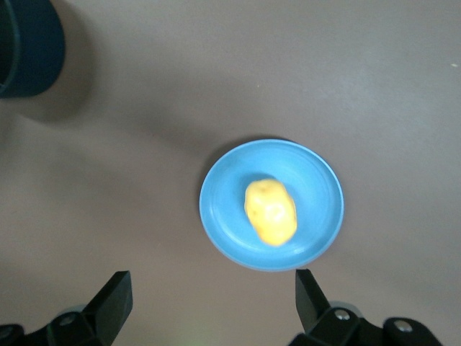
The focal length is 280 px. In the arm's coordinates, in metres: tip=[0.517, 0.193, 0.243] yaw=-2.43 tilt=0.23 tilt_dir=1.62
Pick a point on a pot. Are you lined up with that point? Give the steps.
Pot: pixel (25, 47)
Where the gripper would land: (246, 168)
Error right in the picture ≈ -0.240 m
Error up in the picture ≈ 0.152 m
Picture right, in the arm's axes = (cos(yaw), sin(yaw)) = (cos(-2.43), sin(-2.43)) = (-0.757, -0.653)
Picture up, in the arm's axes = (-sin(yaw), cos(yaw)) = (0.653, -0.757)
Move = error right × picture right + error up × picture up = -0.240 × (-0.757, -0.653) + 0.152 × (0.653, -0.757) = (0.281, 0.042) m
Goal = tip + move = (0.517, 0.193) + (0.281, 0.042) = (0.798, 0.235) m
Distance to move = √(0.281² + 0.042²) = 0.284 m
Lined up (within 0.02 m)? 0.284 ≥ 0.02, so no
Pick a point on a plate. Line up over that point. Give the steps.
Plate: pixel (224, 216)
Where the gripper would land: (246, 168)
Error right in the picture ≈ -0.032 m
Error up in the picture ≈ -0.075 m
Picture right, in the arm's axes = (cos(yaw), sin(yaw)) = (cos(-2.43), sin(-2.43)) = (-0.757, -0.653)
Picture up, in the arm's axes = (-sin(yaw), cos(yaw)) = (0.653, -0.757)
Move = error right × picture right + error up × picture up = -0.032 × (-0.757, -0.653) + (-0.075) × (0.653, -0.757) = (-0.025, 0.078) m
Goal = tip + move = (0.517, 0.193) + (-0.025, 0.078) = (0.492, 0.271) m
Distance to move = √((-0.025)² + 0.078²) = 0.082 m
Lined up to begin with (within 0.02 m)? 0.082 ≥ 0.02, so no
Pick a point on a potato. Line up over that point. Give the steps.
Potato: pixel (270, 211)
Where the gripper would land: (246, 168)
Error right in the picture ≈ 0.034 m
Error up in the picture ≈ -0.044 m
Picture right, in the arm's axes = (cos(yaw), sin(yaw)) = (cos(-2.43), sin(-2.43)) = (-0.757, -0.653)
Picture up, in the arm's axes = (-sin(yaw), cos(yaw)) = (0.653, -0.757)
Move = error right × picture right + error up × picture up = 0.034 × (-0.757, -0.653) + (-0.044) × (0.653, -0.757) = (-0.054, 0.011) m
Goal = tip + move = (0.517, 0.193) + (-0.054, 0.011) = (0.463, 0.204) m
Distance to move = √((-0.054)² + 0.011²) = 0.055 m
Lined up to begin with (within 0.02 m)? 0.055 ≥ 0.02, so no
